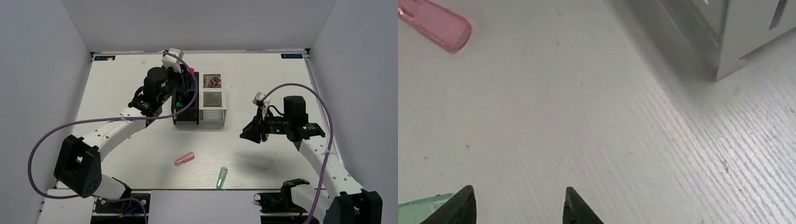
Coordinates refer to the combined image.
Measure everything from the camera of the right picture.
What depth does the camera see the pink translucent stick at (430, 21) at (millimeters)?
approximately 354 mm
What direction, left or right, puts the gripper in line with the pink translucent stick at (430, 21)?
left
